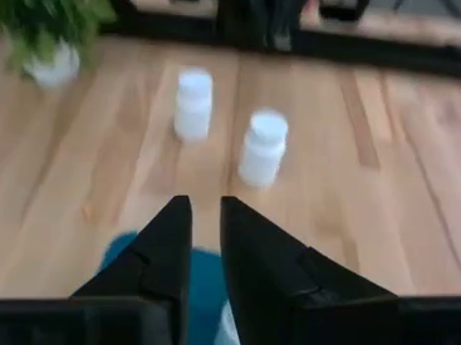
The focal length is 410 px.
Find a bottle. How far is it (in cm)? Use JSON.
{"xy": [265, 138], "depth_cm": 37.7}
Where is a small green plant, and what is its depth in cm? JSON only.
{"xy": [39, 4], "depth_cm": 43.8}
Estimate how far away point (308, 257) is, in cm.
7.2
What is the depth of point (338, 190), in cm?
42.1
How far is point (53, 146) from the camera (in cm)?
44.6
